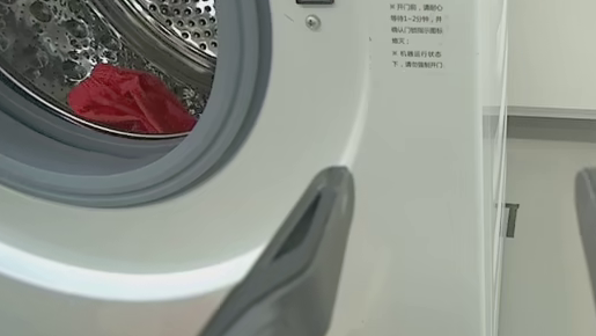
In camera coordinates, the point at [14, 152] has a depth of 18.5 inches.
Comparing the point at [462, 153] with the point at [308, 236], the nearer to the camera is the point at [308, 236].
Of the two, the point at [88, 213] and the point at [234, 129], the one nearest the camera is the point at [234, 129].
